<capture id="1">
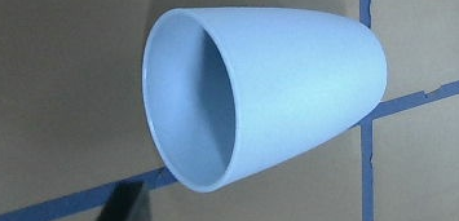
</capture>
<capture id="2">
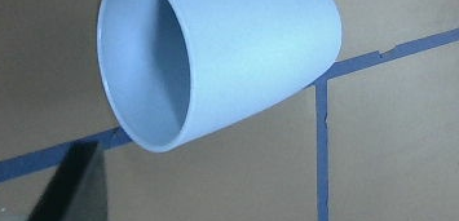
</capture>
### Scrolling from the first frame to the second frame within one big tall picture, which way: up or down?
down

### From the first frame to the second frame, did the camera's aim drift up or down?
down

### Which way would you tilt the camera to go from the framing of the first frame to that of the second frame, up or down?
down

